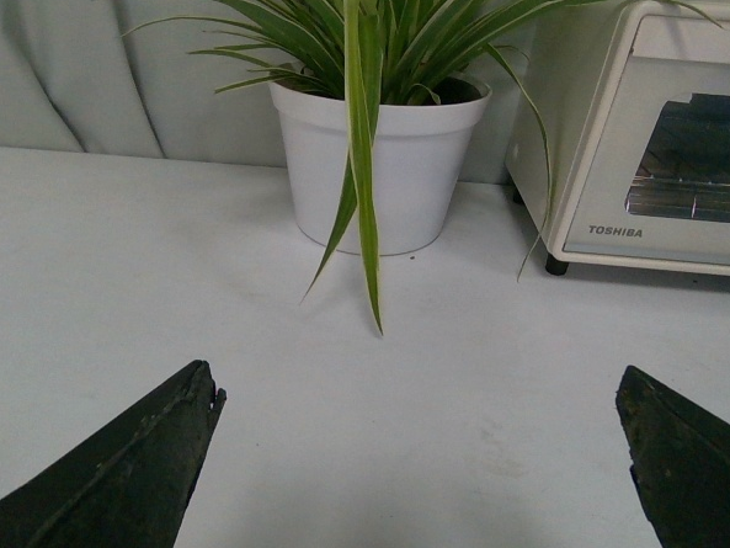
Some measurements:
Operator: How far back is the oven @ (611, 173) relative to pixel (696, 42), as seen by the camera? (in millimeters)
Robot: The oven @ (611, 173) sits 54 mm further back.
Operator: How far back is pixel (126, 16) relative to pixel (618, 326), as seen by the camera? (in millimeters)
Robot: Pixel (126, 16) sits 122 mm further back.
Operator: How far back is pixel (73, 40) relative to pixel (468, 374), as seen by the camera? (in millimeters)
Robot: Pixel (73, 40) sits 189 mm further back.
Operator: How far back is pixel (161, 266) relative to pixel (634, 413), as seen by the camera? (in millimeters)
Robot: Pixel (161, 266) sits 301 mm further back.
